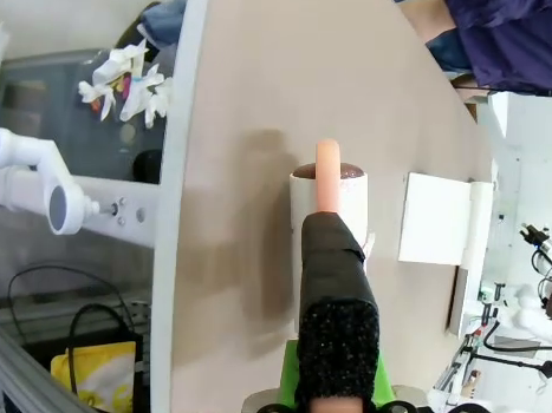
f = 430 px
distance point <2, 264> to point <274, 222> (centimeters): 99.5
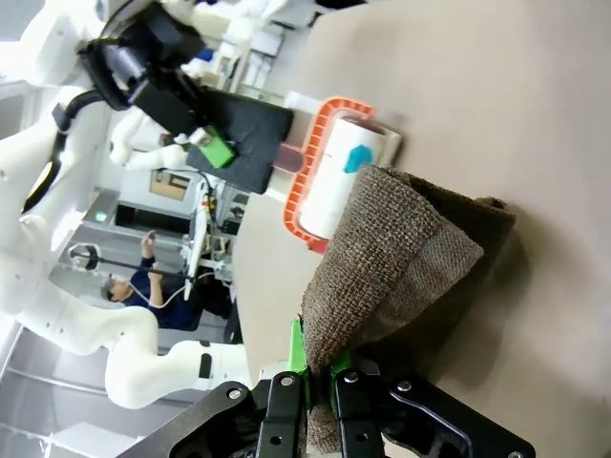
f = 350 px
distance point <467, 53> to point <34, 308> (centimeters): 79.8
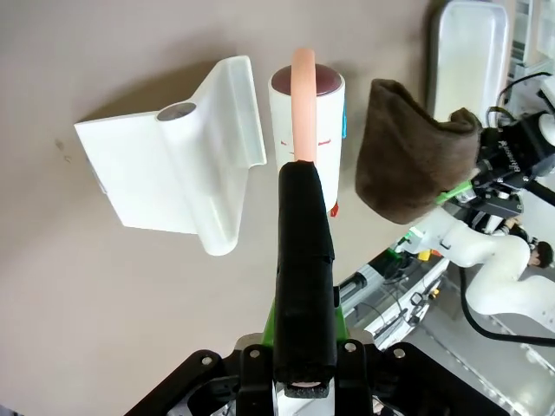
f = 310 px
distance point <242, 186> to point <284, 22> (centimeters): 15.2
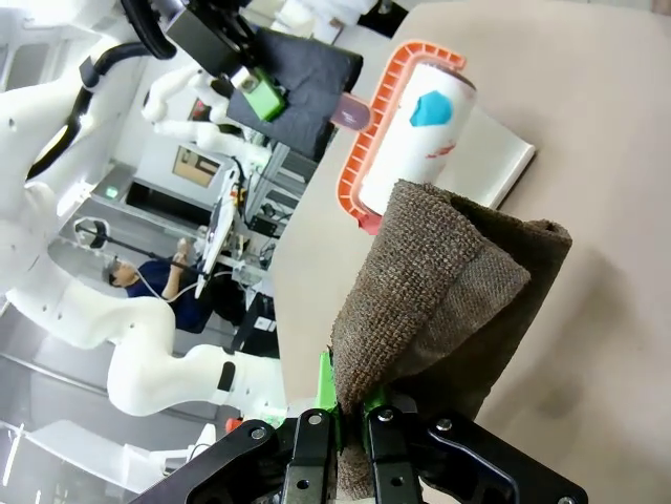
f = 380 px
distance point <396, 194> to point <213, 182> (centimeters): 290.3
